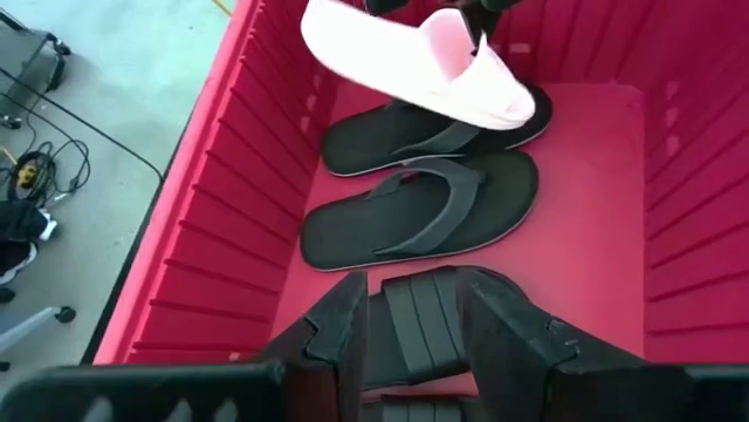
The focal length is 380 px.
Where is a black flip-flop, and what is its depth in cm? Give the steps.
Location: (423, 217)
Edge pixels: (303, 224), (535, 193)
Size in the image = √((535 − 303)² + (224 − 193)²) = 234 px
Physical size ≈ 27.2 cm
Depth = focal length × physical size ÷ size in the image = 380 × 27.2 ÷ 234 = 44.2 cm
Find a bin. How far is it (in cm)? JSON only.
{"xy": [623, 256], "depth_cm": 38.7}
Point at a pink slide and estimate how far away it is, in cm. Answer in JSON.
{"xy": [412, 62], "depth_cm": 32.3}
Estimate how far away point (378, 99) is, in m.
0.527
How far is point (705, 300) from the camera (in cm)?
27.5
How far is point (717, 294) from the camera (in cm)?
26.2
